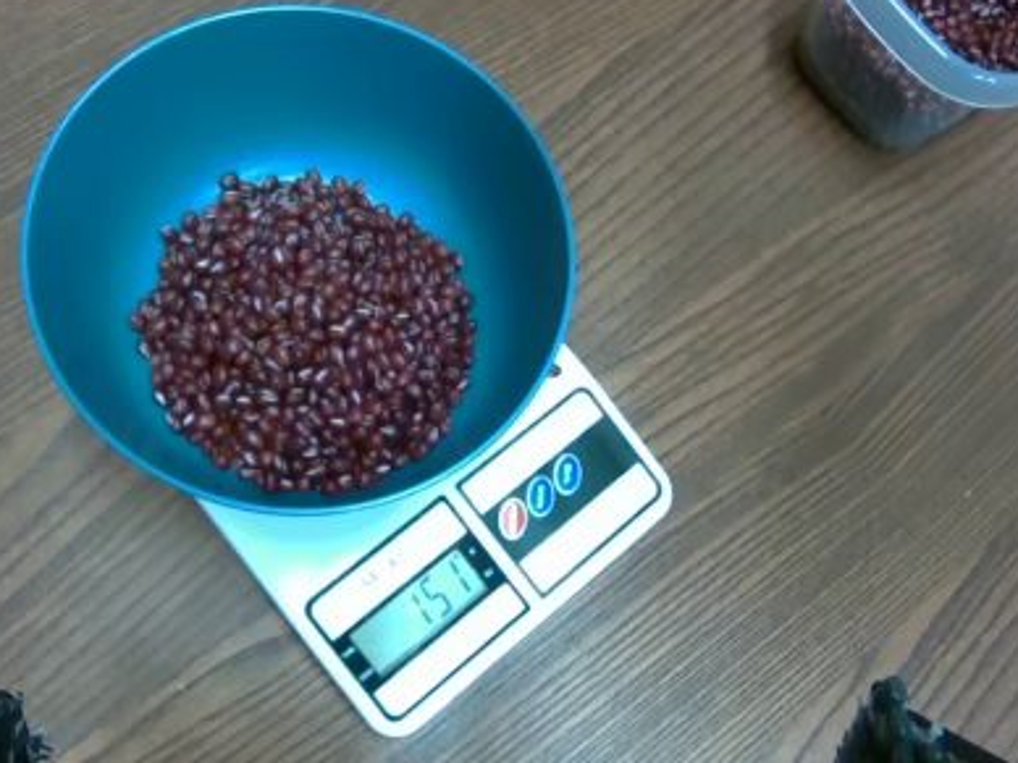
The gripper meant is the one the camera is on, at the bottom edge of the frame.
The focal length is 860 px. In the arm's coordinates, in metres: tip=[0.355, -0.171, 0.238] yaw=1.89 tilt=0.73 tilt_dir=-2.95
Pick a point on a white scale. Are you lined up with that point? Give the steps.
White scale: pixel (421, 580)
Going straight down, the gripper lands at: (375, 692)
Offset right in the picture: about 0.017 m
Offset up in the picture: about 0.041 m
Picture right, in the arm's axes = (cos(yaw), sin(yaw)) = (cos(1.89), sin(1.89)) = (-0.314, 0.949)
Picture up, in the arm's axes = (-sin(yaw), cos(yaw)) = (-0.949, -0.314)
Move = offset right * picture right + offset up * picture up = 0.017 * (-0.314, 0.949) + 0.041 * (-0.949, -0.314) = (-0.044, 0.003) m
Goal = tip + move = (0.355, -0.171) + (-0.044, 0.003) = (0.311, -0.168) m
Distance to move = sqrt((-0.044)^2 + 0.003^2) = 0.044 m
Lined up (within 0.02 m)? 0.044 >= 0.02, so no
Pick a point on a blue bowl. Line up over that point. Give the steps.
Blue bowl: pixel (279, 87)
Going straight down, the gripper lands at: (375, 692)
Offset right in the picture: about -0.042 m
Offset up in the picture: about 0.207 m
Picture right, in the arm's axes = (cos(yaw), sin(yaw)) = (cos(1.89), sin(1.89)) = (-0.314, 0.949)
Picture up, in the arm's axes = (-sin(yaw), cos(yaw)) = (-0.949, -0.314)
Move = offset right * picture right + offset up * picture up = -0.042 * (-0.314, 0.949) + 0.207 * (-0.949, -0.314) = (-0.183, -0.105) m
Goal = tip + move = (0.355, -0.171) + (-0.183, -0.105) = (0.172, -0.276) m
Distance to move = sqrt((-0.183)^2 + (-0.105)^2) = 0.211 m
Lined up before the move (within 0.02 m)? 0.211 >= 0.02, so no
